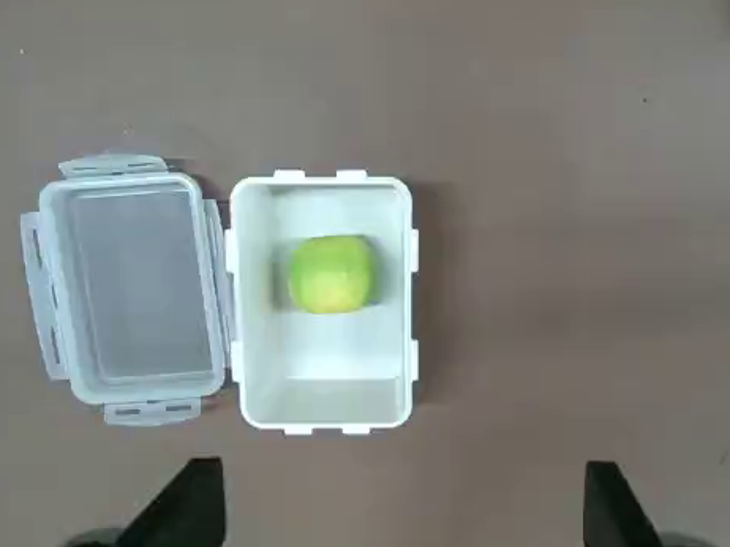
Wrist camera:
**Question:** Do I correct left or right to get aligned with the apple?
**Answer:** left

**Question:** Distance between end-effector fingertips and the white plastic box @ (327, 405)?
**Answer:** 43.9 cm

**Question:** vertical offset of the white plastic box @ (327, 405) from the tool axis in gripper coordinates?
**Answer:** down 12.8 cm

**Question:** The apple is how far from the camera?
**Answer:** 52.1 cm

